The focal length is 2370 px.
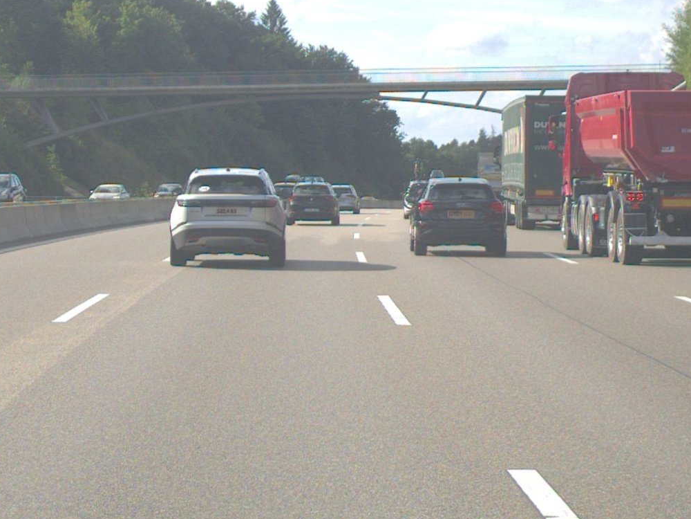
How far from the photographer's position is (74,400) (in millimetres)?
16014

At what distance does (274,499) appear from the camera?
1112 centimetres

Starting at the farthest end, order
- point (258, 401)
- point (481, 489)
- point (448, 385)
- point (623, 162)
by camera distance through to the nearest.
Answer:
point (623, 162) → point (448, 385) → point (258, 401) → point (481, 489)

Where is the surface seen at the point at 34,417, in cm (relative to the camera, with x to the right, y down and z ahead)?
(-192, 97, 1463)

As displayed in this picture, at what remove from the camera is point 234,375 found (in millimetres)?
17954

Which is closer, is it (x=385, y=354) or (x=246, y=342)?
(x=385, y=354)

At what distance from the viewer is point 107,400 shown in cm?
1587

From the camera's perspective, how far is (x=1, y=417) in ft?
48.5

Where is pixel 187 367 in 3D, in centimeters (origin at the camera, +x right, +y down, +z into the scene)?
(-125, 84, 1870)

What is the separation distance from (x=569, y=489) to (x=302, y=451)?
196 cm

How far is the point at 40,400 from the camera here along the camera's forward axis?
52.2ft

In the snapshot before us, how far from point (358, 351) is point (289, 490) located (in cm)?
877

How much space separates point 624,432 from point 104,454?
3262mm

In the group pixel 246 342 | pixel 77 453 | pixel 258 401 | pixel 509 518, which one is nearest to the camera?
pixel 509 518

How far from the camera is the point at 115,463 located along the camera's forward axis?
12.4m

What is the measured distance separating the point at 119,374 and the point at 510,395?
10.8 ft

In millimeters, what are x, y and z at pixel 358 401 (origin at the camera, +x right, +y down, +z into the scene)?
(87, 942, 15819)

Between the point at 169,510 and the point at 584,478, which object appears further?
the point at 584,478

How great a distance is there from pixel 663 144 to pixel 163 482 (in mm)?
27873

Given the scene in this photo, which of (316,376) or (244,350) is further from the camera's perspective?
(244,350)

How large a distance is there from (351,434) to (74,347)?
682 cm

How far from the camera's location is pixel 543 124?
6835 centimetres

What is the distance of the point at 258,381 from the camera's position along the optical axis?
57.4 ft
